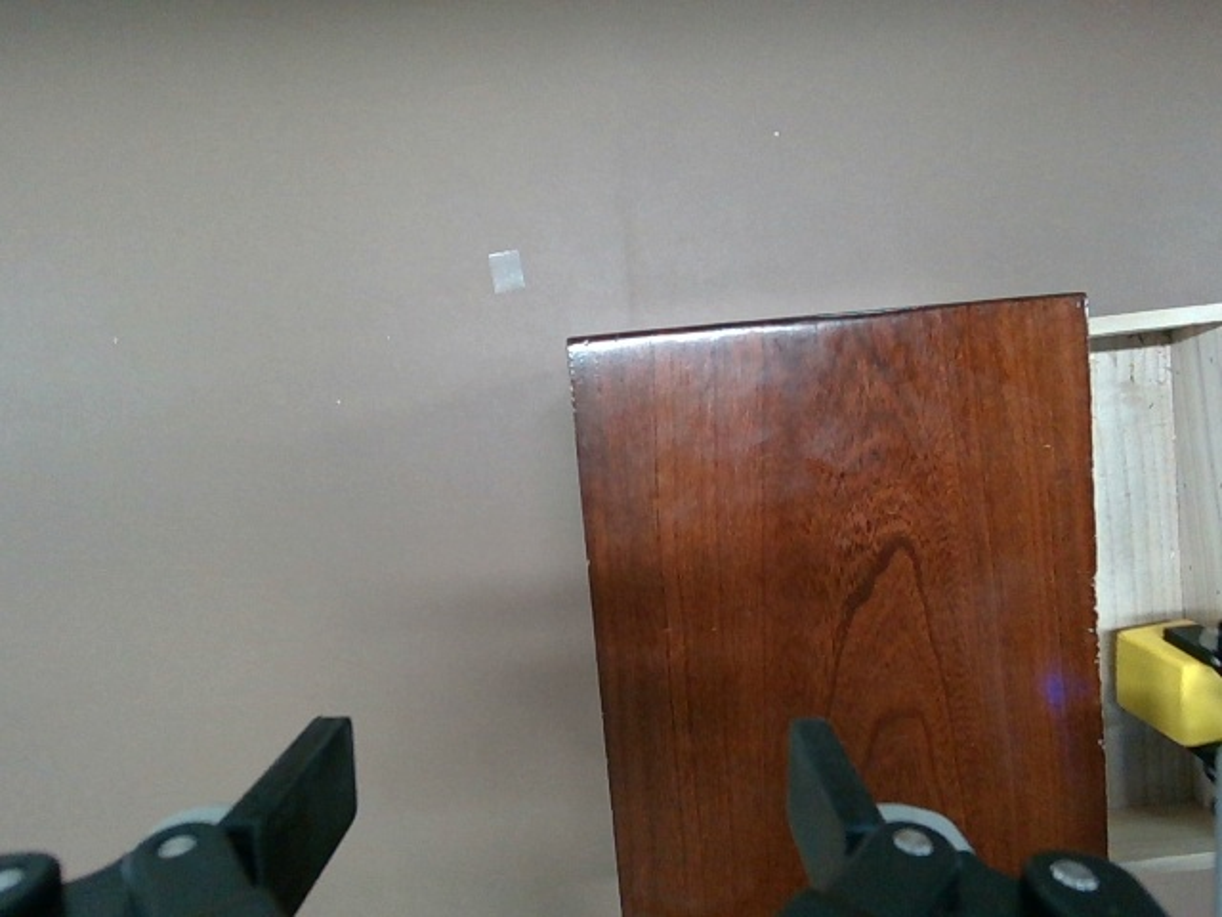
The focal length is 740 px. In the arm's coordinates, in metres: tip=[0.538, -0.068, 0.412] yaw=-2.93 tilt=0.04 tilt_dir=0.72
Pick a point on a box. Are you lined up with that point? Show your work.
Box: pixel (839, 595)
Spot straight below the gripper: (610, 546)
Gap right in the image ~ 0.115 m
Gap up in the image ~ -0.027 m
Image right, in the arm's axes = (cos(yaw), sin(yaw)) = (cos(-2.93), sin(-2.93)) = (-0.978, -0.210)
Image up, in the arm's axes = (-sin(yaw), cos(yaw)) = (0.210, -0.978)
Move = gap right * image right + gap up * image up = 0.115 * (-0.978, -0.210) + (-0.027) * (0.210, -0.978) = (-0.118, 0.002) m
Goal = tip + move = (0.538, -0.068) + (-0.118, 0.002) = (0.420, -0.066) m
Distance to move = sqrt((-0.118)**2 + 0.002**2) = 0.118 m
Lined up (within 0.02 m)? 0.118 >= 0.02, so no
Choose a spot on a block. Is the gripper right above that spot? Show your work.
Block: pixel (1169, 682)
Spot straight below the gripper: (610, 546)
Gap right in the image ~ 0.317 m
Gap up in the image ~ -0.095 m
Image right, in the arm's axes = (cos(yaw), sin(yaw)) = (cos(-2.93), sin(-2.93)) = (-0.978, -0.210)
Image up, in the arm's axes = (-sin(yaw), cos(yaw)) = (0.210, -0.978)
Move = gap right * image right + gap up * image up = 0.317 * (-0.978, -0.210) + (-0.095) * (0.210, -0.978) = (-0.330, 0.026) m
Goal = tip + move = (0.538, -0.068) + (-0.330, 0.026) = (0.208, -0.042) m
Distance to move = sqrt((-0.330)**2 + 0.026**2) = 0.331 m
Lined up (within 0.02 m)? 0.331 >= 0.02, so no
